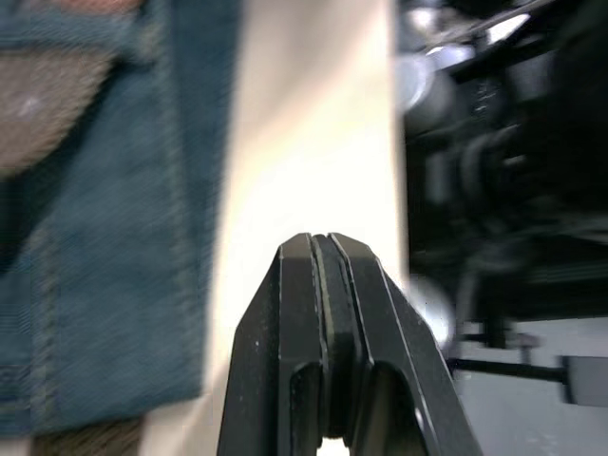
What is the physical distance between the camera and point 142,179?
118 mm

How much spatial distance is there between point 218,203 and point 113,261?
0.04 metres

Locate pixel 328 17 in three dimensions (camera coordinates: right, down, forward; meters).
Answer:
(0.014, -0.109, 0.195)

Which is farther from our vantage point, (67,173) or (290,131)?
(290,131)

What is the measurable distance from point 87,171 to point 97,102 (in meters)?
0.02

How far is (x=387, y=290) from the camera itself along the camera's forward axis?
69 mm

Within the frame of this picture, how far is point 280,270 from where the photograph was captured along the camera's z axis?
0.237 ft

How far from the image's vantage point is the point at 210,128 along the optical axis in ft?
0.46

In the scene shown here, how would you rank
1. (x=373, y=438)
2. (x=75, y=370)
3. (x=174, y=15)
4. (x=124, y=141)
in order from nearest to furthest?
1. (x=373, y=438)
2. (x=75, y=370)
3. (x=124, y=141)
4. (x=174, y=15)

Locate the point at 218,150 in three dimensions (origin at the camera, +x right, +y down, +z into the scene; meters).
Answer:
(-0.032, -0.029, 0.142)

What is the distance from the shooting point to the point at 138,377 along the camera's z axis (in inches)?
4.10

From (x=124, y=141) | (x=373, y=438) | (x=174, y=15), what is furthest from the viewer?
(x=174, y=15)

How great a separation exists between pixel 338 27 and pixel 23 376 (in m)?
0.20

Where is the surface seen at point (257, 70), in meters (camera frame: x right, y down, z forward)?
(-0.020, -0.069, 0.166)

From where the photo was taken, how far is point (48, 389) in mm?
94

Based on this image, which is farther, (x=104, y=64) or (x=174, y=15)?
(x=174, y=15)

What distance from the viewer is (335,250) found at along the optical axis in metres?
0.08

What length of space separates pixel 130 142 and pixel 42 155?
0.080 feet

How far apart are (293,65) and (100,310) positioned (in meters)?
0.13

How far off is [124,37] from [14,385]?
0.11 metres

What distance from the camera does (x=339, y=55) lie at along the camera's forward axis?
0.628 ft

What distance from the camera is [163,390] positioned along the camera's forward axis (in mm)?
106

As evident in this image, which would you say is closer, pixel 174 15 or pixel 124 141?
pixel 124 141
